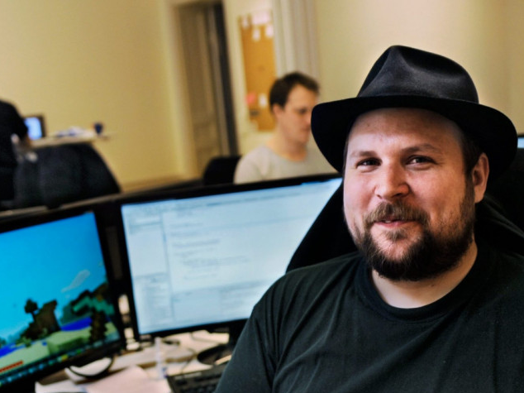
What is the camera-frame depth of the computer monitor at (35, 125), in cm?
660.9
